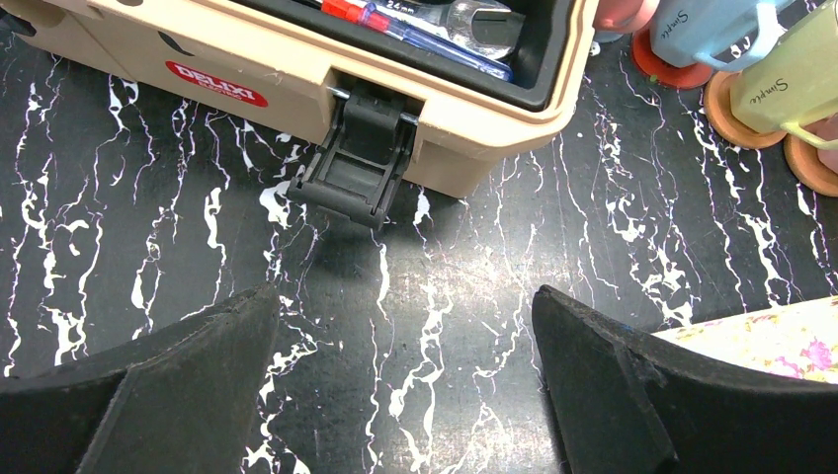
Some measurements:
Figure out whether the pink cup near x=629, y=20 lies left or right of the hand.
It's right for the pink cup near x=629, y=20.
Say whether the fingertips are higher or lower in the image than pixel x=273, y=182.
The fingertips are lower in the image.
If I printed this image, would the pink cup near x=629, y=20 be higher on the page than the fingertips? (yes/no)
Yes.
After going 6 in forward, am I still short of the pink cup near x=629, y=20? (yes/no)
Yes
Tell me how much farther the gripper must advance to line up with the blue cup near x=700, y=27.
Looks like 29.1 cm.
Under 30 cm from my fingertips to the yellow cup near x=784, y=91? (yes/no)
No
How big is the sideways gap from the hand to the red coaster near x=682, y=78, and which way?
About 27.3 cm right, I think.
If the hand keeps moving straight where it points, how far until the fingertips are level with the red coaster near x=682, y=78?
Approx. 31.4 cm.
